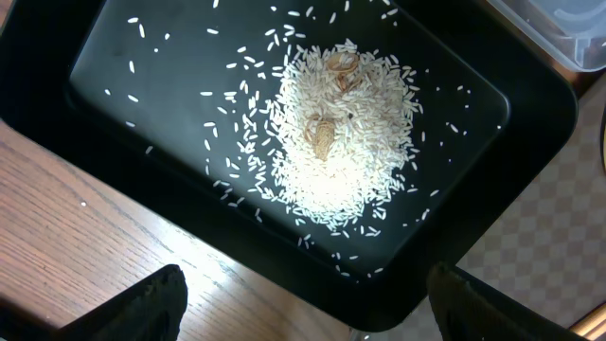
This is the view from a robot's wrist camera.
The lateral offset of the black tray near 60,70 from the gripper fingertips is 14.7 centimeters to the left.
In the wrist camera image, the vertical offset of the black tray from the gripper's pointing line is 4.6 centimeters up.
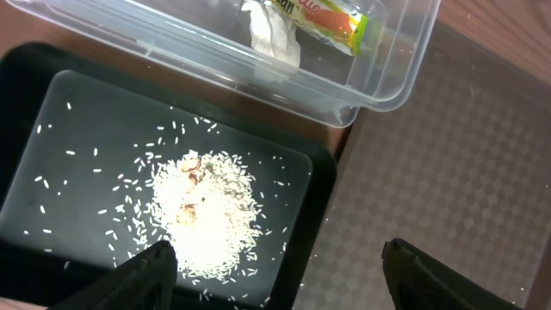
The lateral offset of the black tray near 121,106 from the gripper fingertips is 14.0 centimeters to the left.
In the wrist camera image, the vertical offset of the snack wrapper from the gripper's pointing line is 7.3 centimeters up.
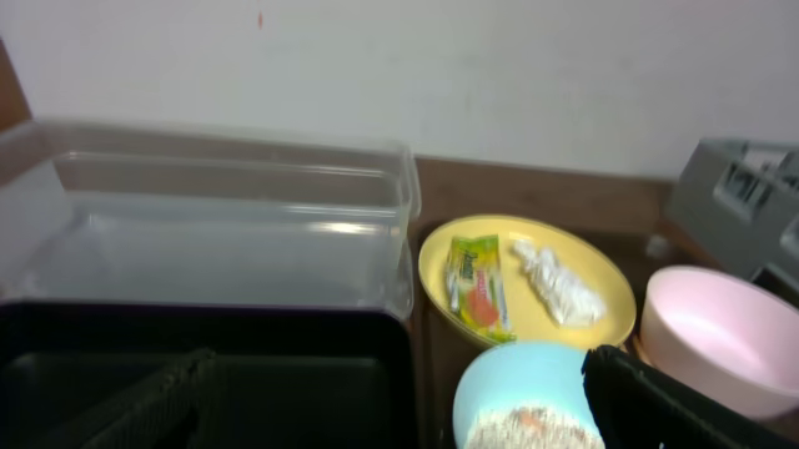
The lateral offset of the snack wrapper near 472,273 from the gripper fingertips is 6.3 centimeters to the right.
